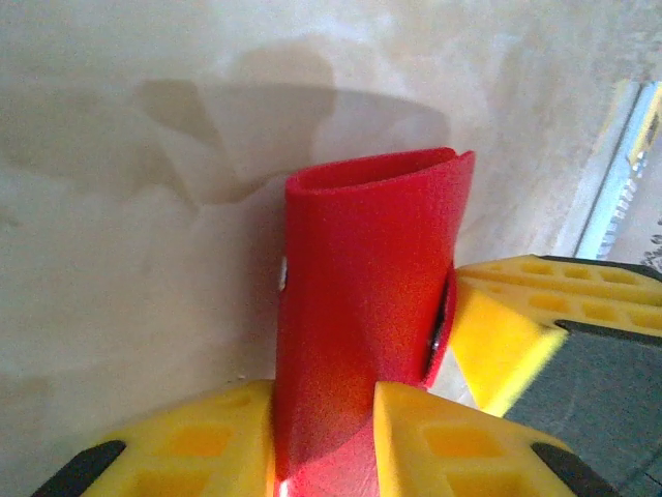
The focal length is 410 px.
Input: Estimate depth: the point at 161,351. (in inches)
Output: Looking through the camera, the point at 161,351 is about 2.9 inches away.
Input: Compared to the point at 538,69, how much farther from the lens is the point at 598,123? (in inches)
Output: The extra depth of the point at 598,123 over the point at 538,69 is 4.0 inches.
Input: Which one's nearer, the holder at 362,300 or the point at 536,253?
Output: Comparing the holder at 362,300 and the point at 536,253, the smaller distance from the camera belongs to the holder at 362,300.
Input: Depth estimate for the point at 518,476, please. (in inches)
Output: The point at 518,476 has a depth from the camera of 2.3 inches.
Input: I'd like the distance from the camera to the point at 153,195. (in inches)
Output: From the look of it, the point at 153,195 is 2.4 inches from the camera.
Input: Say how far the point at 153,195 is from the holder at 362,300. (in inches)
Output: The straight-line distance between the point at 153,195 and the holder at 362,300 is 1.6 inches.
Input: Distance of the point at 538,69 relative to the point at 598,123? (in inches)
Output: Taking depth into account, the point at 598,123 and the point at 538,69 are 5.4 inches apart.
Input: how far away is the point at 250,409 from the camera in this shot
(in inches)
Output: The point at 250,409 appears at a camera distance of 3.0 inches.
